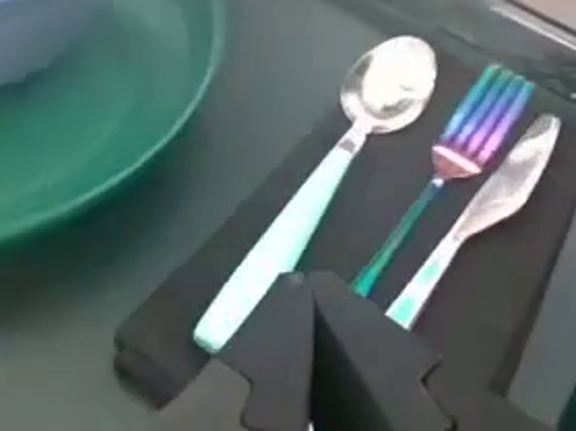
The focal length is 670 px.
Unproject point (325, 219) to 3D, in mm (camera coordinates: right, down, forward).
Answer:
(15, 2, 282)

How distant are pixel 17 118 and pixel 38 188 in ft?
0.14

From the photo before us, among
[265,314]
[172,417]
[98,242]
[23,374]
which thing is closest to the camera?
[172,417]

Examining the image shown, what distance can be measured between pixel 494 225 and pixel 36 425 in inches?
7.67

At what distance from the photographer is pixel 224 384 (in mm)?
68

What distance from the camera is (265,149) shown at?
1.027ft

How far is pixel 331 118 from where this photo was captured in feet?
1.08

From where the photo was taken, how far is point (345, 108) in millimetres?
330

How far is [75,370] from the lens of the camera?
23.0 cm

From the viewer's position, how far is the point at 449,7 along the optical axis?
0.38 m

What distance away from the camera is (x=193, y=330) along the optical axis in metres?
0.24

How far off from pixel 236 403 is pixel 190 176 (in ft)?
0.78

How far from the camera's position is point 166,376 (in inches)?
9.09

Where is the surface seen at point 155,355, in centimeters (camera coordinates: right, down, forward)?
(-4.6, 4.9, 23.4)

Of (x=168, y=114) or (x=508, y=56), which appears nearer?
(x=168, y=114)

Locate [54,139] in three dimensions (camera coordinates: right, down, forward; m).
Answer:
(-0.104, -0.034, 0.294)

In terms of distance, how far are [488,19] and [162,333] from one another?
24.9 cm

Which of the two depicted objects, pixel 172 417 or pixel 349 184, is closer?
pixel 172 417

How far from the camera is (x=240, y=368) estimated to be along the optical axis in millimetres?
72

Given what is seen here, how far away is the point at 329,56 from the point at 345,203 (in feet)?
0.35

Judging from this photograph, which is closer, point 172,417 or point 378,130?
point 172,417

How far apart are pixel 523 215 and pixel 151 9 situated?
20.4 centimetres

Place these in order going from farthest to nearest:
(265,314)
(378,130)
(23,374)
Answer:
(378,130), (23,374), (265,314)
